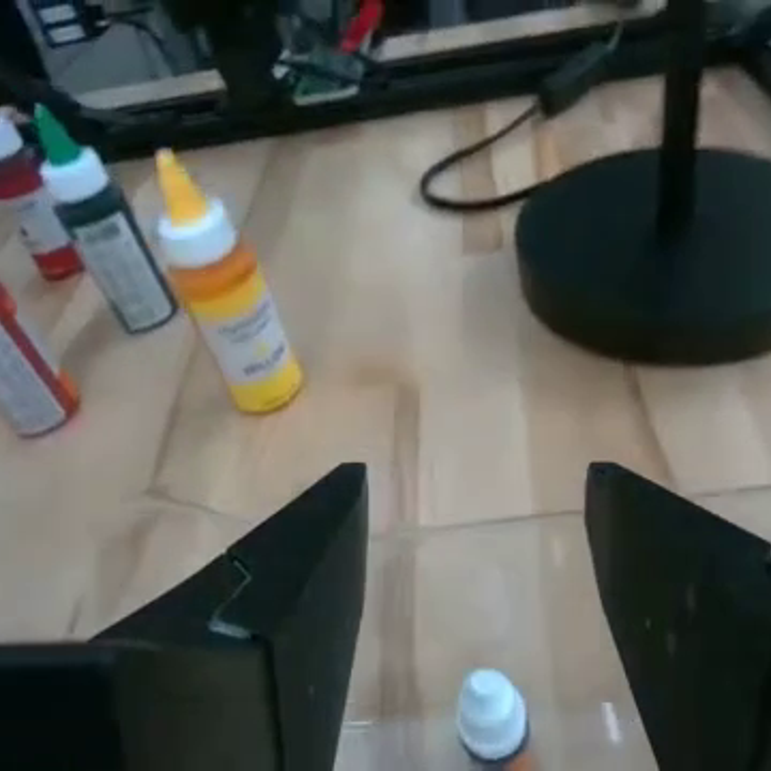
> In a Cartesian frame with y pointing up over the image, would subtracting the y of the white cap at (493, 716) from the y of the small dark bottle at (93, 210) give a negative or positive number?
positive
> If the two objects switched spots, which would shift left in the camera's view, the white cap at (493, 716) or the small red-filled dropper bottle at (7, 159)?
the white cap
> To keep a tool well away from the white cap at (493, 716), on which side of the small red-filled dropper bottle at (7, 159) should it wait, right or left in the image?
left
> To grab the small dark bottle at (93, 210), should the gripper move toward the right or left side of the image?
left
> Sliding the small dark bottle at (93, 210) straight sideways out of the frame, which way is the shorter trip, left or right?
left
